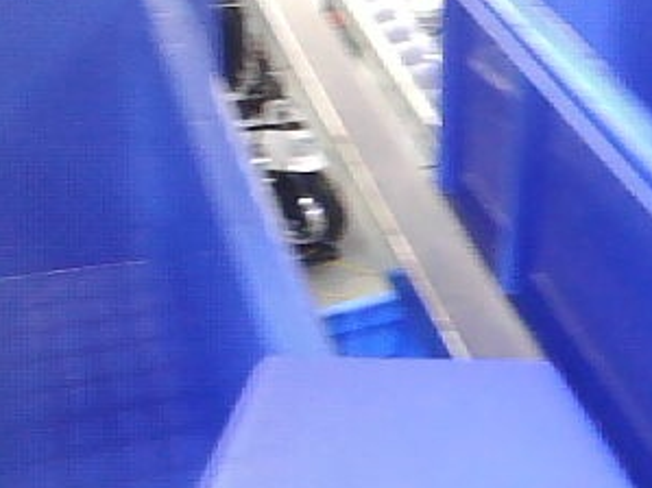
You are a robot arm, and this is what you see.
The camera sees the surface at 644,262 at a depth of 16.5 in.
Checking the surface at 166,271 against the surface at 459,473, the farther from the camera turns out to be the surface at 166,271.
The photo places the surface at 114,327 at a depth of 21.8 in.
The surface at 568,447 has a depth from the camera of 4.3 in.
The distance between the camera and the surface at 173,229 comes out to 20.8 in.
